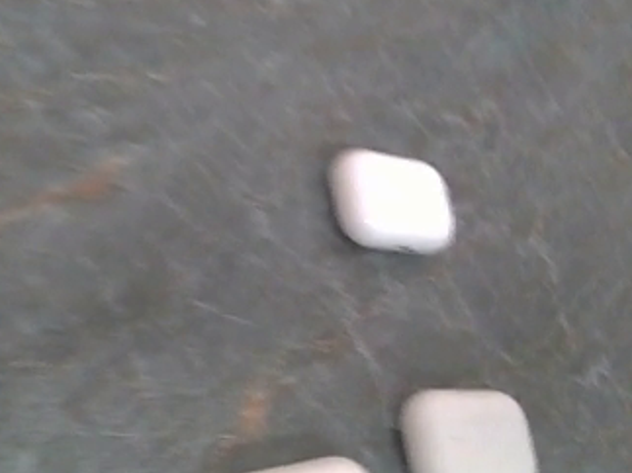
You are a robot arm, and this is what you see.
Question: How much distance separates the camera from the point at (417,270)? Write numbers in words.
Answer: Thirty-five centimetres.

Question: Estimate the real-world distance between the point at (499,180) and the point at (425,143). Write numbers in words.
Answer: Five centimetres.

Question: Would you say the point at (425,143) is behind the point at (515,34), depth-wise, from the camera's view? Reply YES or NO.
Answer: NO.

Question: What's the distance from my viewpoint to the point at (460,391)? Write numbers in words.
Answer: Thirty-one centimetres.

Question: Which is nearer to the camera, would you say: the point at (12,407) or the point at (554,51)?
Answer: The point at (12,407).

